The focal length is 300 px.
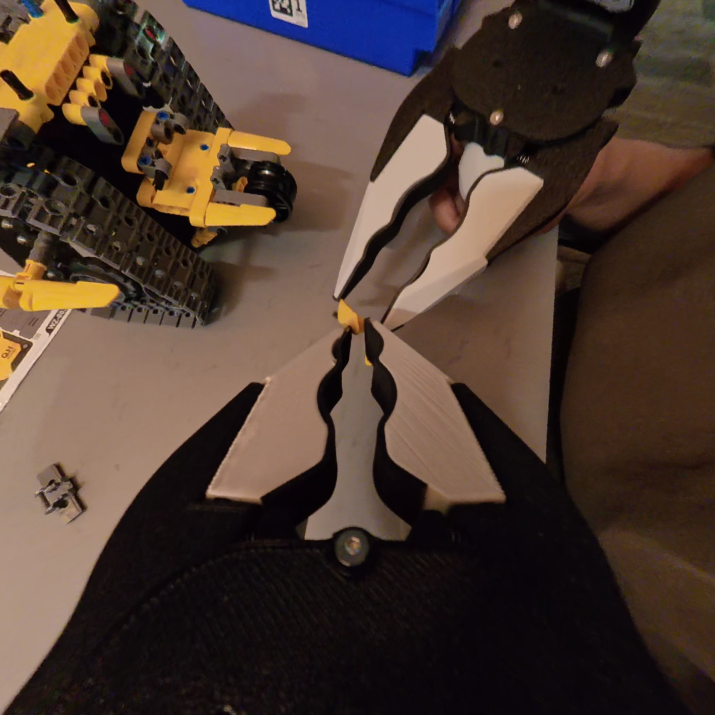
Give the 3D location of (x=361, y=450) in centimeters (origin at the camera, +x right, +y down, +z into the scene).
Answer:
(0.2, 6.3, 20.6)

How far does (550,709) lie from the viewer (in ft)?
0.121

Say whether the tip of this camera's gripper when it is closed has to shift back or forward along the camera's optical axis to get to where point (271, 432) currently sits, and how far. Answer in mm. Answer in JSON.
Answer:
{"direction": "back", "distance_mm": 74}

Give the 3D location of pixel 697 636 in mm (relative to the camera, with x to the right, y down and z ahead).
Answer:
(159, 130, 140)

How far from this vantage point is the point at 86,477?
19.4 centimetres

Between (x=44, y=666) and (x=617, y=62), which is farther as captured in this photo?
(x=617, y=62)

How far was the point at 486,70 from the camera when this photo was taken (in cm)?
14.0

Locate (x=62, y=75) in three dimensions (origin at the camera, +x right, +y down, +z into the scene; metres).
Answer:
(-0.129, -0.124, 0.132)

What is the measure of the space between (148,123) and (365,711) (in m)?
0.242

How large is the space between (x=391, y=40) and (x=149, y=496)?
1.330 feet

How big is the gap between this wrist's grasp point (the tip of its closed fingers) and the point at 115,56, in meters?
0.189

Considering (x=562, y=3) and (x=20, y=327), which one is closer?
(x=562, y=3)

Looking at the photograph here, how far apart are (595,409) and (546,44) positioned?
0.623ft

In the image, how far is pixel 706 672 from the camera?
0.137m

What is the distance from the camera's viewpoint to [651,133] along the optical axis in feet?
4.315

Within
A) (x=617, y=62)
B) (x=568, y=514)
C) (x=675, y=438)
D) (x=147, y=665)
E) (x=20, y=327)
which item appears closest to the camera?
(x=147, y=665)

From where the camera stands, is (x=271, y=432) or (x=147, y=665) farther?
(x=271, y=432)

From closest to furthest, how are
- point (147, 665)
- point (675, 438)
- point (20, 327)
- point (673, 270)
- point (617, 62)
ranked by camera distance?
point (147, 665)
point (617, 62)
point (675, 438)
point (673, 270)
point (20, 327)

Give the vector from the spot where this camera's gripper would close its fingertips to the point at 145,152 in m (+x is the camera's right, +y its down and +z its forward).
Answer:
(-0.112, -0.094, 0.006)

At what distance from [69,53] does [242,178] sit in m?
0.083

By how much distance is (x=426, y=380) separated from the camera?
98 millimetres

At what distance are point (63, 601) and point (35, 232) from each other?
0.687ft

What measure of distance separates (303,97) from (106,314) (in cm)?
27.3

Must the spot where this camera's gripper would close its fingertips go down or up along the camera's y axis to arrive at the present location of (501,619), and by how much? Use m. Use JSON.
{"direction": "down", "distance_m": 0.053}

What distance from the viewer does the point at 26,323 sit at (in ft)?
0.727

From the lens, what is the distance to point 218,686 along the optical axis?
0.038 m

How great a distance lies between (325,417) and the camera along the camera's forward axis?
86 mm
